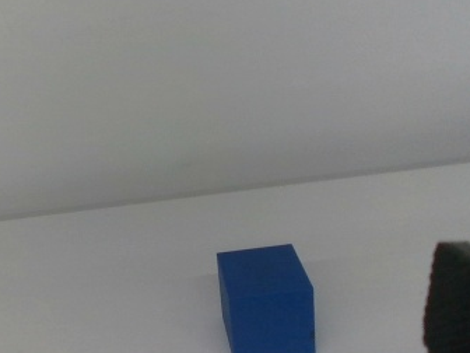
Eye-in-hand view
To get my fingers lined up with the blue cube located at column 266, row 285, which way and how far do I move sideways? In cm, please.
Best guess: 6.3 cm right.

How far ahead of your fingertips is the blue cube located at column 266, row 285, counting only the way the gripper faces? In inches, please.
Close to 8.6 in.

